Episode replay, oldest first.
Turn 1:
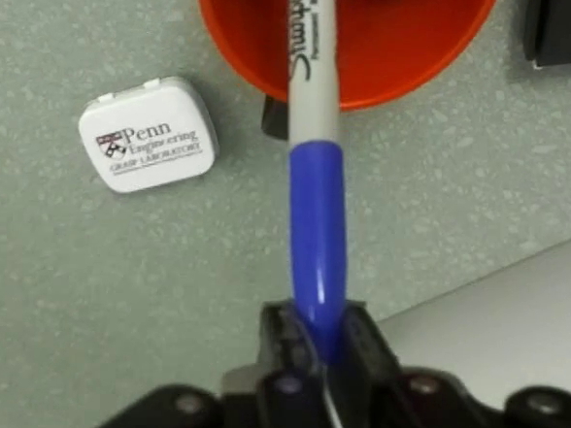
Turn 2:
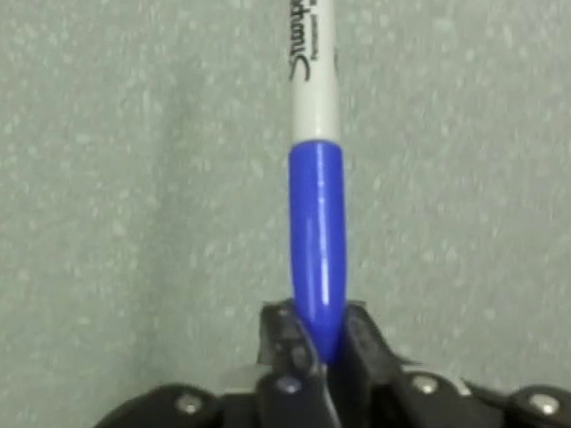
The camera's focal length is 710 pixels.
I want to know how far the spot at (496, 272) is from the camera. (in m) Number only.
0.327
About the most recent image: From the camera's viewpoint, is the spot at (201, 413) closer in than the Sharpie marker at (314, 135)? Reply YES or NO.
YES
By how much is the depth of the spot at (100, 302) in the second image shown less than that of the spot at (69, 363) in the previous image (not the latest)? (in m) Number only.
0.108
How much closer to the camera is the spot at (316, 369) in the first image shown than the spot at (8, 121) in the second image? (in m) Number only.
0.184
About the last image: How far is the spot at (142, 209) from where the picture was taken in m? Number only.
0.329
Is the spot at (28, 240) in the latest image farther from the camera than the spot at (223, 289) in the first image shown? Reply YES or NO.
NO
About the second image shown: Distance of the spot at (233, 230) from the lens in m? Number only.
0.329
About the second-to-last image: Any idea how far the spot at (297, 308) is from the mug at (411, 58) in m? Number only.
0.110
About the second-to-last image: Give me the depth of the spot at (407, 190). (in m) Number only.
0.372
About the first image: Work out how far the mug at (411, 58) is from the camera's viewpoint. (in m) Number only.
0.241
